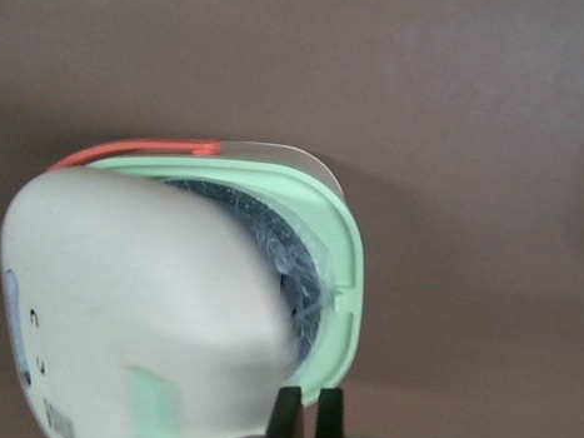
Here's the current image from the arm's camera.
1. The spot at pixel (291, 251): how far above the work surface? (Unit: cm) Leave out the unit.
18
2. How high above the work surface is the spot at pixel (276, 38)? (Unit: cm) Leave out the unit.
0
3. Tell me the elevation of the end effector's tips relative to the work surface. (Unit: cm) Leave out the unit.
29
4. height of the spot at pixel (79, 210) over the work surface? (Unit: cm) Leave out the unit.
22
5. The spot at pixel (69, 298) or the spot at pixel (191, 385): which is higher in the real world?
spot at pixel (191, 385)
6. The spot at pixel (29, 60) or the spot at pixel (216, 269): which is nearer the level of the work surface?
spot at pixel (29, 60)
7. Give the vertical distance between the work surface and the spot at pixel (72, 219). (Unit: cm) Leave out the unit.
22
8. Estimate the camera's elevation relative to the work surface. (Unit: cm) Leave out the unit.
42
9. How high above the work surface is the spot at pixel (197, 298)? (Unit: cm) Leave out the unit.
25
